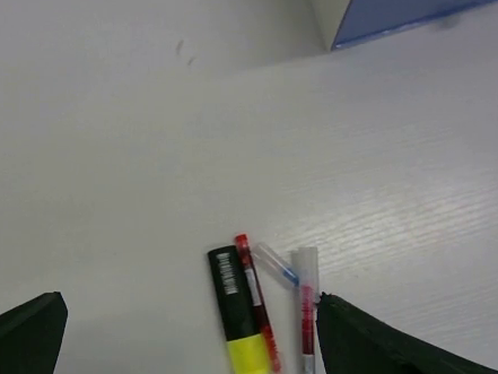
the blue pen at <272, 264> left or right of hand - right
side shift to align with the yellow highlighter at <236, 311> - right: 31 mm
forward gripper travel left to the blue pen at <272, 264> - 139 mm
